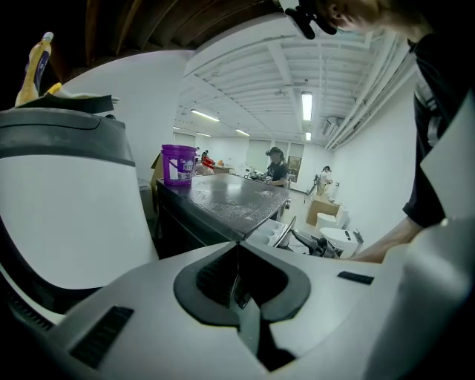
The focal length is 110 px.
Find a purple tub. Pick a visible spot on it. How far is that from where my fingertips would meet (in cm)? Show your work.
Where the fingertips would meet: pixel (244, 240), depth: about 11.0 cm
Purple tub: pixel (178, 163), depth: about 43.4 cm
Forward = object depth - fingertip depth = 43.4 - 11.0 = 32.4 cm
Right of the fingertips: about -25.3 cm
Down from the fingertips: about -15.9 cm
Distance = sqrt(forward^2 + right^2 + down^2) = sqrt(32.4^2 + (-25.3)^2 + (-15.9)^2) = 44.1 cm
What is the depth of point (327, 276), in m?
0.045
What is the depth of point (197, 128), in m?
4.289
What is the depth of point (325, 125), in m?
2.582
